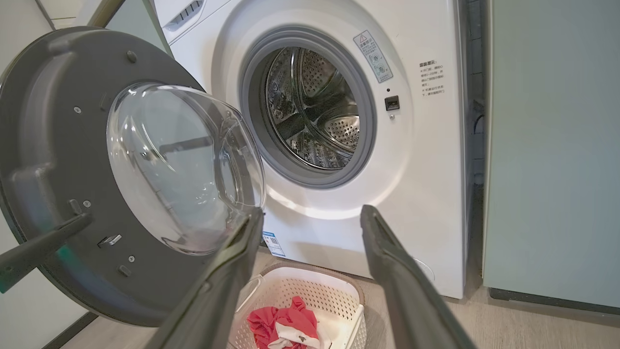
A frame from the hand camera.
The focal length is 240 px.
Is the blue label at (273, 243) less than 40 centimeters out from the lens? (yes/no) No
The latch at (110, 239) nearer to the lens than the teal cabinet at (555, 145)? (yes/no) Yes
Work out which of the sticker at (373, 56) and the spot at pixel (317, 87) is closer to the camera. Pretty sure it's the sticker at (373, 56).
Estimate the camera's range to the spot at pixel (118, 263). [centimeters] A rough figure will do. Roughly 22 centimeters from the viewpoint.
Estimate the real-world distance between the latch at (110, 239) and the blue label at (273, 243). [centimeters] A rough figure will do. Best guess: 63 centimeters.
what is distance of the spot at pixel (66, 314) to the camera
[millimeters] The camera is 885 millimeters from the spot at pixel (66, 314).
